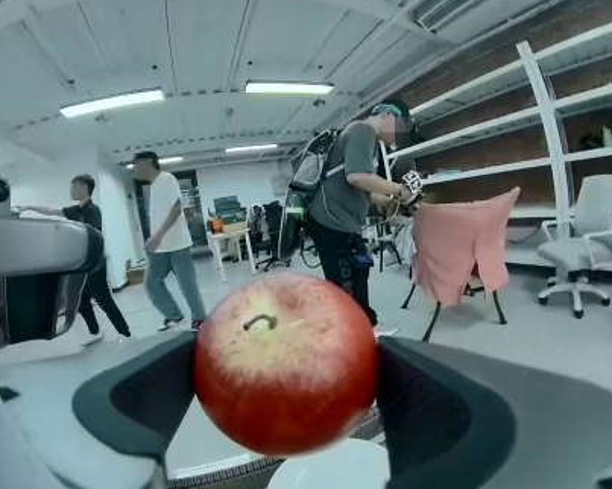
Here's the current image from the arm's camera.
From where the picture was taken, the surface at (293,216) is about 1186 millimeters away.
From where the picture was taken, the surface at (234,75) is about 2268 millimeters away.
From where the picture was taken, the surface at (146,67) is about 1640 millimeters away.
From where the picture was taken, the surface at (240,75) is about 2306 millimeters away.
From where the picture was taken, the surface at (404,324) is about 1527 millimeters away.
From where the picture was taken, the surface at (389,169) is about 2824 millimeters away.
